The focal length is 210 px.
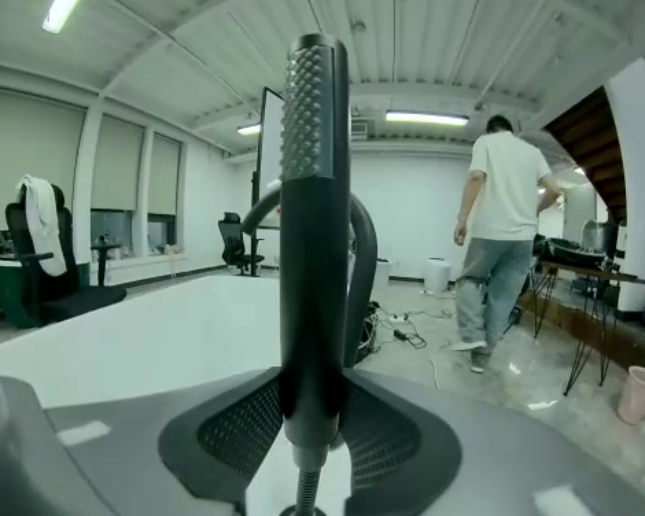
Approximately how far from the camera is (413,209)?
3.69 meters

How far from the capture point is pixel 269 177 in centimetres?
116.1

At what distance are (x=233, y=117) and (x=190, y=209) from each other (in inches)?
71.65

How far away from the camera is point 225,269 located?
4.18 m

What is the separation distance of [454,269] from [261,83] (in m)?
4.43

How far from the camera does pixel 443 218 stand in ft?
11.74

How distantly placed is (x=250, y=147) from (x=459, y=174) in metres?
4.35

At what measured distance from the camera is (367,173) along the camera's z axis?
382.9 centimetres

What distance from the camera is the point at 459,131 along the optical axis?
2.94 metres

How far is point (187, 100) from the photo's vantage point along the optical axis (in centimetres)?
240.4

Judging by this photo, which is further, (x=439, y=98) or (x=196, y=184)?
(x=196, y=184)

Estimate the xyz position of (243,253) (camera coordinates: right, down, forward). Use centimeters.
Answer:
(-124.5, -8.4, 314.6)

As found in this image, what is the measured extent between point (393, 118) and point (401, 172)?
129.6 centimetres

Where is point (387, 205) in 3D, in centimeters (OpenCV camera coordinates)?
(123.2, -100.7, 379.5)

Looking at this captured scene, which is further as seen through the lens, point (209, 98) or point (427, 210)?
point (427, 210)

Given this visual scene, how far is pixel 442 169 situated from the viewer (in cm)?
349.1

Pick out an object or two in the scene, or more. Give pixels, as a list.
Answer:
- person [502,242]

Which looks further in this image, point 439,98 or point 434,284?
point 434,284
